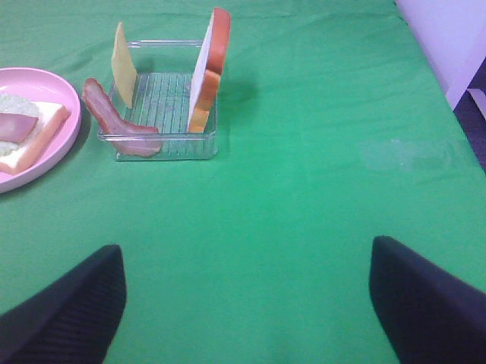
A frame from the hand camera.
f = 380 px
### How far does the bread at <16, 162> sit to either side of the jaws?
24.5 cm left.

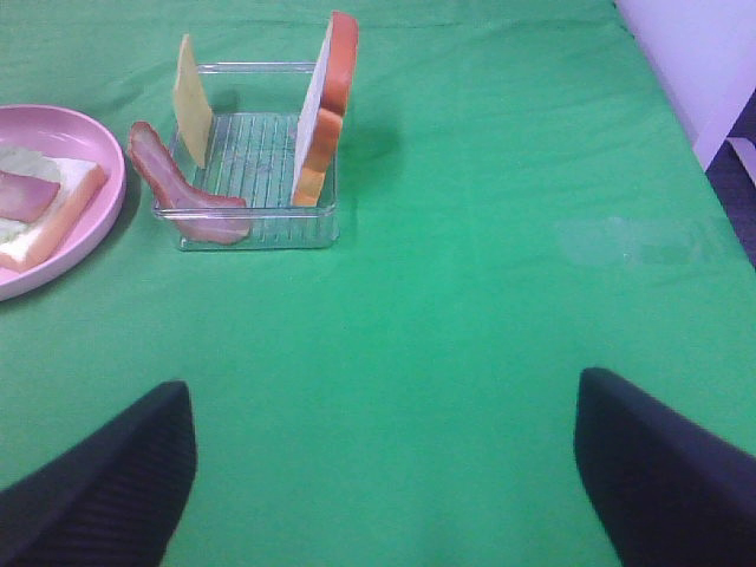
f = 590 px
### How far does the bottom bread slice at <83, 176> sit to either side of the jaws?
22.7 cm left.

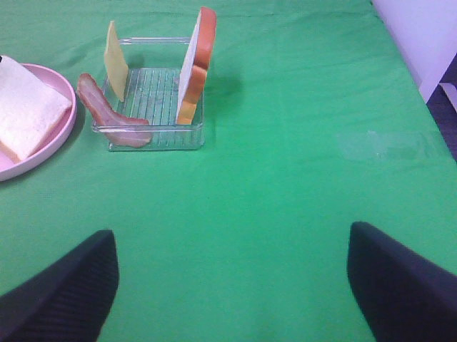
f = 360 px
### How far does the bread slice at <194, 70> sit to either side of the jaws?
3.3 cm left.

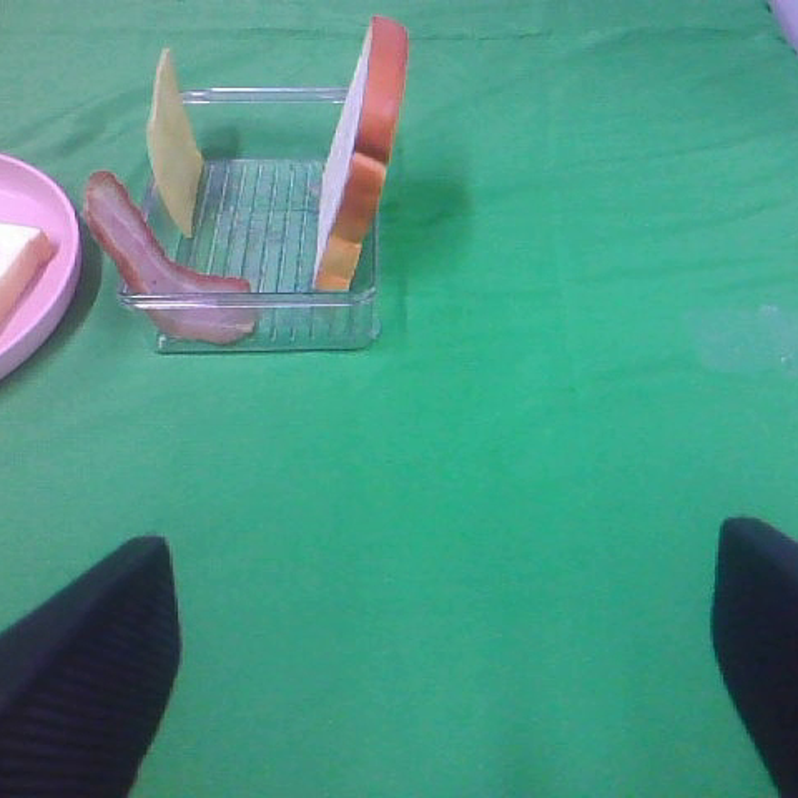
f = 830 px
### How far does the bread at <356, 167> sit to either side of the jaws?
3.3 cm left.

